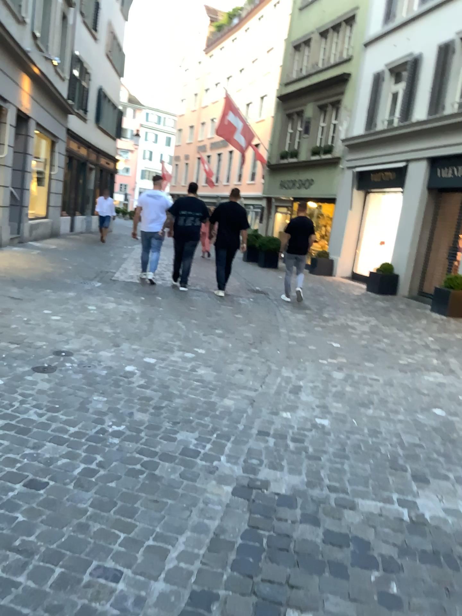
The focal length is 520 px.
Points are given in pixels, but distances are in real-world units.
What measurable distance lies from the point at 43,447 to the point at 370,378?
306 centimetres

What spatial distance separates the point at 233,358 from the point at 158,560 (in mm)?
2935

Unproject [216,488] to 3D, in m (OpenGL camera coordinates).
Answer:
(-0.06, -0.89, -2.45)

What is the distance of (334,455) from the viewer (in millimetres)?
2982

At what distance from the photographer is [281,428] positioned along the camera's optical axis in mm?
3291

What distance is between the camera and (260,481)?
2.58 m

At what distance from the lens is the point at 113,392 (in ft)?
11.3

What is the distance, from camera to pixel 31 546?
1854 mm

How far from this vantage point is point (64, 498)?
85.6 inches

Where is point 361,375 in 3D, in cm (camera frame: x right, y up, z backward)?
(120, -68, -473)

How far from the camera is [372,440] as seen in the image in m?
3.26

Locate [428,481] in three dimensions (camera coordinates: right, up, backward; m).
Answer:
(1.06, -0.97, -2.77)

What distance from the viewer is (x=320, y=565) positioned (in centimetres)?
197

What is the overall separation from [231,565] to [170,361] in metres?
2.56

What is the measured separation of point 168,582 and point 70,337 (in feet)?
10.2

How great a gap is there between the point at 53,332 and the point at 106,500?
2.72 m

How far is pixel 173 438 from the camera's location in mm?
2930

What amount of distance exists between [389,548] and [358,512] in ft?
0.87
